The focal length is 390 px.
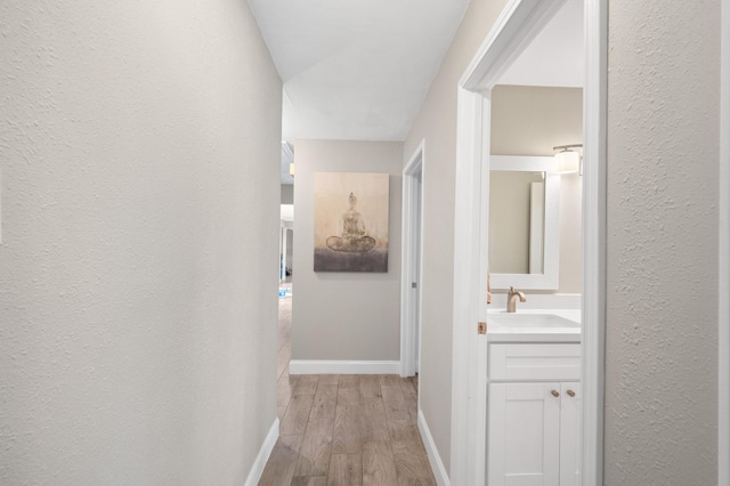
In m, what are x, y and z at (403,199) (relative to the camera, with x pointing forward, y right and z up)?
(3.87, 0.38, 0.44)

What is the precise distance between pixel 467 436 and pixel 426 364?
0.84 meters

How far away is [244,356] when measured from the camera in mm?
1817

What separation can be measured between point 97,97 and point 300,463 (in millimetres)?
2229

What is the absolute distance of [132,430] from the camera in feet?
2.91

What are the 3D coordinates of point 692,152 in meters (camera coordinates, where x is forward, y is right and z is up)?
(0.59, 0.50, 0.14)

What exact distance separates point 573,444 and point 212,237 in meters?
1.97

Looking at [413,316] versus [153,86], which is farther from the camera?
[413,316]

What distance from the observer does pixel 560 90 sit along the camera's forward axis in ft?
8.60

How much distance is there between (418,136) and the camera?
309 cm

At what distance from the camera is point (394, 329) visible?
3939mm

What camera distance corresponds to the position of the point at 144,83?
0.89m

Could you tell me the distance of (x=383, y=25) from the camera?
1930 millimetres

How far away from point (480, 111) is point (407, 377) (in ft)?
9.34

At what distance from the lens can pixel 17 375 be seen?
0.58m

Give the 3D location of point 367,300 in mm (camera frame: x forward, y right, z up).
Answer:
(3910, 29, -584)

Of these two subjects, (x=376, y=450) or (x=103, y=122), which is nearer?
(x=103, y=122)

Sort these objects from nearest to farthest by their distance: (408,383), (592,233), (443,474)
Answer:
(592,233)
(443,474)
(408,383)

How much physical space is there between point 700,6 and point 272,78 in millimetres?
2087

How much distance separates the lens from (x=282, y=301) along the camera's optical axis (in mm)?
8945

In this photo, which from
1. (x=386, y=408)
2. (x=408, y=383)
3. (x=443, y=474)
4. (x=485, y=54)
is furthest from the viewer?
(x=408, y=383)

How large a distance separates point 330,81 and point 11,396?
2441 mm

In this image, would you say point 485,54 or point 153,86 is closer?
point 153,86
